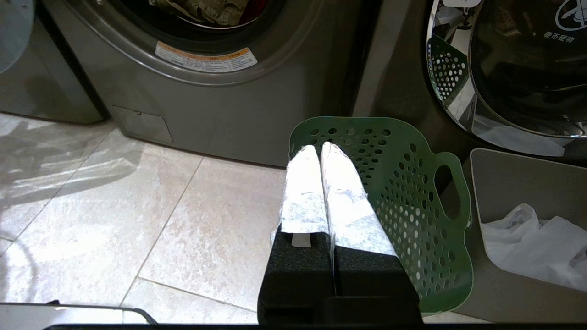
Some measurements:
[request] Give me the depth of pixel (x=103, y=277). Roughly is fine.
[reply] 72 cm
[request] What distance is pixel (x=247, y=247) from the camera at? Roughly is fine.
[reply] 79 cm
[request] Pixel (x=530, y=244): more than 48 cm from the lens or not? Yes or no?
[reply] Yes
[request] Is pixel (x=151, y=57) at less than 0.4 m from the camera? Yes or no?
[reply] No
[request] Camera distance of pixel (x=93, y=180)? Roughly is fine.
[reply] 89 cm
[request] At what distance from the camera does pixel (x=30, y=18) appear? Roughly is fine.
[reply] 60 cm
